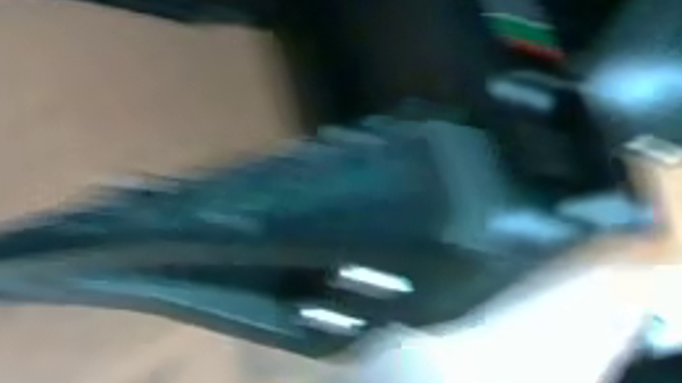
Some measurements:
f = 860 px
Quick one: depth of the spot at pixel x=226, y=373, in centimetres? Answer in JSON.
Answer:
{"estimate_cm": 43.7}
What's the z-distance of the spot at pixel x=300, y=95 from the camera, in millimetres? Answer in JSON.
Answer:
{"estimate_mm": 180}
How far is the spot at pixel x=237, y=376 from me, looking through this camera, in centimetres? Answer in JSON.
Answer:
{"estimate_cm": 44.2}
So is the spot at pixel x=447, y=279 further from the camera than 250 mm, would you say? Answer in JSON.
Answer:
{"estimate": false}
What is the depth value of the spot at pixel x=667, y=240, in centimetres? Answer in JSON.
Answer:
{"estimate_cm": 91.2}
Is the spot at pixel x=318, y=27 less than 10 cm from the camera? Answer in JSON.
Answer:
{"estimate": false}
